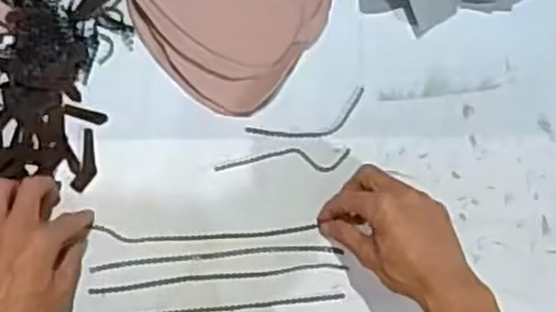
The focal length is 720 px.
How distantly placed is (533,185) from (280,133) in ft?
0.828

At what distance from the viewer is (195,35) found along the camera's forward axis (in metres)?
0.677

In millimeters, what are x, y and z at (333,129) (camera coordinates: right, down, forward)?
(53, -25, 689)

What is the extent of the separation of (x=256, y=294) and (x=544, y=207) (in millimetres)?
293

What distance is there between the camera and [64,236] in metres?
0.592

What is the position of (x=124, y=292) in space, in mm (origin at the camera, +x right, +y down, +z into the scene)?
(-138, 123, 648)

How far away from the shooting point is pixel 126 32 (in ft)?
2.213

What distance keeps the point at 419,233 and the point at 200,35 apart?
271mm

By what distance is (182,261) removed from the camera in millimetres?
660

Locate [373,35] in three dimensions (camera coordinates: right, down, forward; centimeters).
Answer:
(9.3, -11.7, 70.5)

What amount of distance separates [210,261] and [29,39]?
0.854ft

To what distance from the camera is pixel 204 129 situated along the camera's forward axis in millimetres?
678

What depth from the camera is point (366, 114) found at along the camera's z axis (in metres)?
0.696

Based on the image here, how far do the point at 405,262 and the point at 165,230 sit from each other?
225 mm

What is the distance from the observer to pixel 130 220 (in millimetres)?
665

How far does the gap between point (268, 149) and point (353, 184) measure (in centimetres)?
8.7

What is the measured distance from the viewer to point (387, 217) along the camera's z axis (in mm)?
597

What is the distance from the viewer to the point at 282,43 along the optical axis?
680mm
